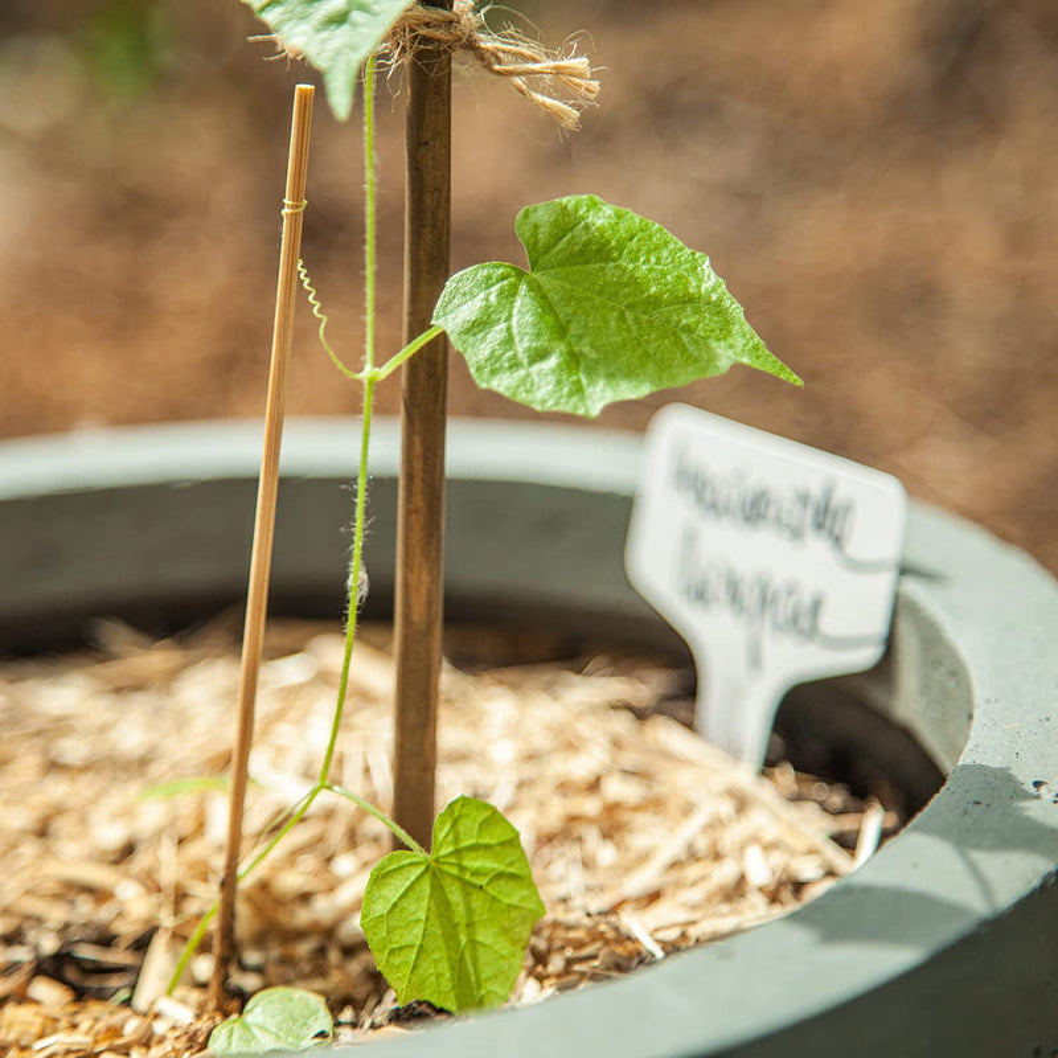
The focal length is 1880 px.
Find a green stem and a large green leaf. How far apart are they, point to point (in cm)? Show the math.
Green stem: pixel (366, 415), depth: about 33.6 cm
Large green leaf: pixel (595, 311), depth: about 32.2 cm
Offset across the image: about 4.4 cm
Depth offset = 33.6 - 32.2 = 1.4 cm
Straight-line distance = sqrt(offset across the image^2 + depth offset^2) = sqrt(4.4^2 + 1.4^2) = 4.6 cm
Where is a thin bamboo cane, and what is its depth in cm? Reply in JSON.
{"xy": [262, 528], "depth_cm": 36.2}
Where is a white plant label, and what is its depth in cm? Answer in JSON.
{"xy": [763, 564], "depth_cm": 46.3}
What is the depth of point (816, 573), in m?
0.452
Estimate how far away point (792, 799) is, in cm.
47.9
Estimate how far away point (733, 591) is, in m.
0.475
